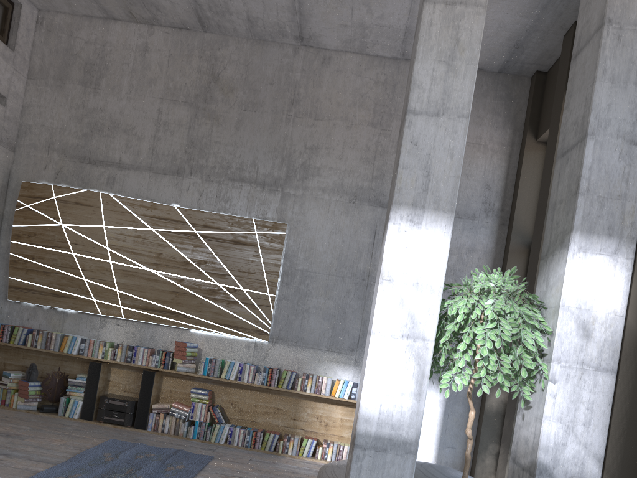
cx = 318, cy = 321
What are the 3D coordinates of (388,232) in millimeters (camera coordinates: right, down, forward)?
(447, -567, 3487)

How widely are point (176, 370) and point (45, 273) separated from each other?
6.87ft

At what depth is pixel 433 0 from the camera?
3506 mm

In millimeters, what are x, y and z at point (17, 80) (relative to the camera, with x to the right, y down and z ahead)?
(-3831, -3057, 6934)

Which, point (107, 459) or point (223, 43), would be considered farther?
point (223, 43)

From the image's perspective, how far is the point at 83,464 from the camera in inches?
197

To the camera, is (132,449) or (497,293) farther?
(132,449)

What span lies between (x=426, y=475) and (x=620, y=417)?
149 centimetres

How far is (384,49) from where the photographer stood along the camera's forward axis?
22.1ft

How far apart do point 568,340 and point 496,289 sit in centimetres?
54

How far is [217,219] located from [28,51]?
10.8 ft

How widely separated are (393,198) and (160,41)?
520 centimetres

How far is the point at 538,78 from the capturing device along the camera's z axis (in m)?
6.67

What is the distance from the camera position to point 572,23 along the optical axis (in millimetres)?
5664

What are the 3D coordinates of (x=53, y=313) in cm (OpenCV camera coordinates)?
(-342, -9, 704)

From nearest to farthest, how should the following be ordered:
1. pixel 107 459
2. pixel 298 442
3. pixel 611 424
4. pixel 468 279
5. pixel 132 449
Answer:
pixel 611 424
pixel 468 279
pixel 107 459
pixel 132 449
pixel 298 442

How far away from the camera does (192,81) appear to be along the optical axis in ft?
23.0

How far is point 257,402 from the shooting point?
272 inches

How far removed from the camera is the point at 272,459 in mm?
6372

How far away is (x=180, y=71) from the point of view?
7.03 metres

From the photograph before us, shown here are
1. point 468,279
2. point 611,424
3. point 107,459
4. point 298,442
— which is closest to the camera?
point 611,424

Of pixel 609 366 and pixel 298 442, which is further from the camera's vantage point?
pixel 298 442

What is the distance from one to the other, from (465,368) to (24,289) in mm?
5877
